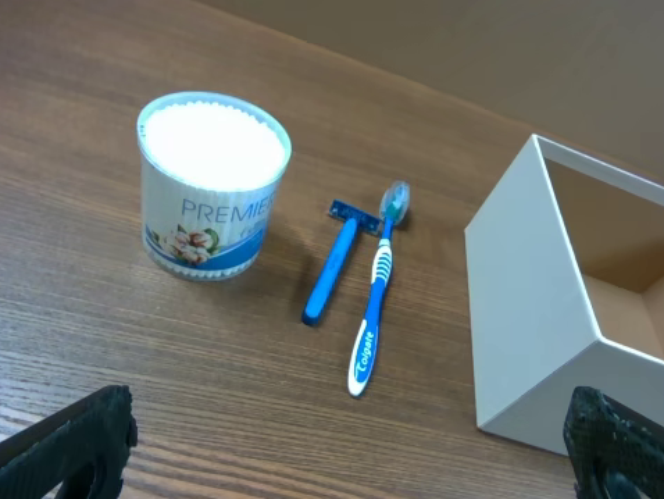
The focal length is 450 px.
Is the gripper's horizontal pixel coordinate larger or smaller than the round white-lidded jar's, when x is measured from the left edge of the camera image?
Larger.
If only the left half of the picture were kept, would the round white-lidded jar be cropped out?
No.
